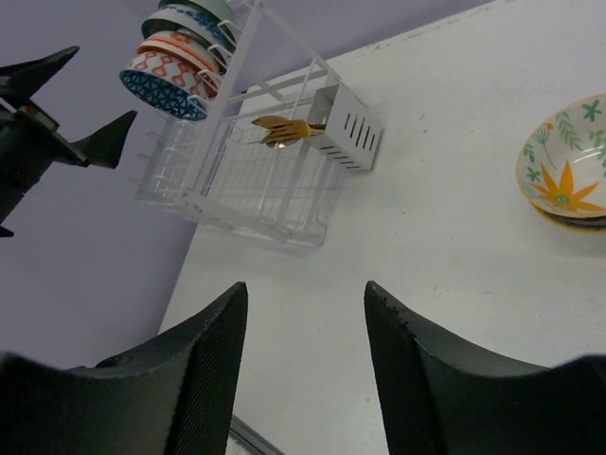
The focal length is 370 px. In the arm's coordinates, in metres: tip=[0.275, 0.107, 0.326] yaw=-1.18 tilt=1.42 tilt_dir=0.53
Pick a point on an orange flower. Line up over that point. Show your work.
Orange flower: at (561, 194)
Spot straight below the gripper: (530, 366)
Offset right in the image ≈ 0.074 m
Offset up in the image ≈ 0.143 m
Image right, in the arm's axes = (cos(yaw), sin(yaw)) = (cos(-1.18), sin(-1.18)) = (0.381, -0.925)
Image up, in the arm's axes = (-sin(yaw), cos(yaw)) = (0.925, 0.381)
Move = offset right · image right + offset up · image up = 0.074 · (0.381, -0.925) + 0.143 · (0.925, 0.381) = (0.160, -0.014) m
Target = tip + move = (0.275, 0.107) + (0.160, -0.014) = (0.435, 0.093) m
Length of the move = √(0.160² + (-0.014)²) = 0.161 m
Lined up already (within 0.02 m)? 0.161 ≥ 0.02, so no
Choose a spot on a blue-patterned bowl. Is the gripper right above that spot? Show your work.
Blue-patterned bowl: at (163, 81)
Spot straight below the gripper: (530, 366)
Offset right in the image ≈ -0.243 m
Offset up in the image ≈ 0.316 m
Image right, in the arm's axes = (cos(yaw), sin(yaw)) = (cos(-1.18), sin(-1.18)) = (0.381, -0.925)
Image up, in the arm's axes = (-sin(yaw), cos(yaw)) = (0.925, 0.381)
Move = offset right · image right + offset up · image up = -0.243 · (0.381, -0.925) + 0.316 · (0.925, 0.381) = (0.200, 0.345) m
Target = tip + move = (0.275, 0.107) + (0.200, 0.345) = (0.475, 0.452) m
Length of the move = √(0.200² + 0.345²) = 0.399 m
Lined up (within 0.02 m)? 0.399 ≥ 0.02, so no
